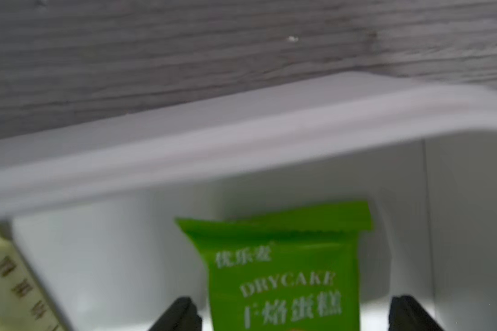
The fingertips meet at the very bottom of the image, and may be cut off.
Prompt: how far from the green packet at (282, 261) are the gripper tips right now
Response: 2.3 cm

